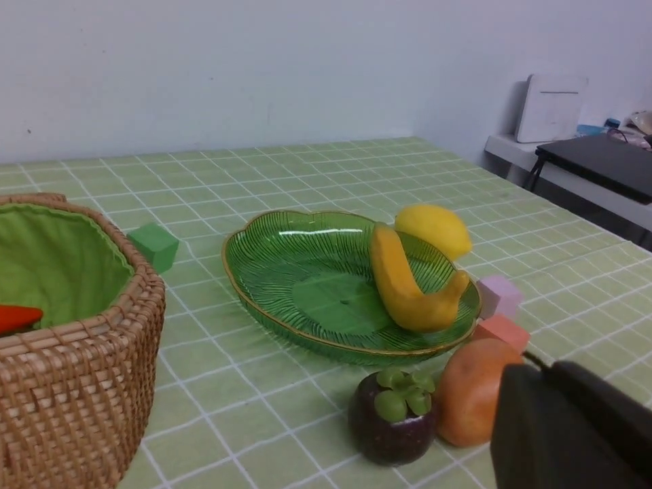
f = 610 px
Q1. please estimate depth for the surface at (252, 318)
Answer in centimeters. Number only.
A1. 52.9

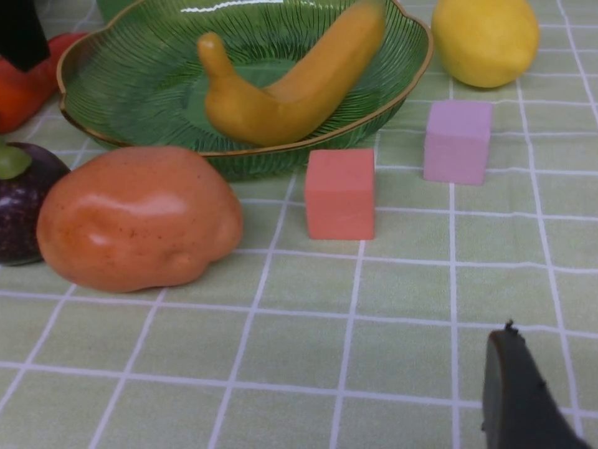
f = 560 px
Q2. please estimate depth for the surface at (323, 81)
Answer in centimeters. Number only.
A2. 37.3

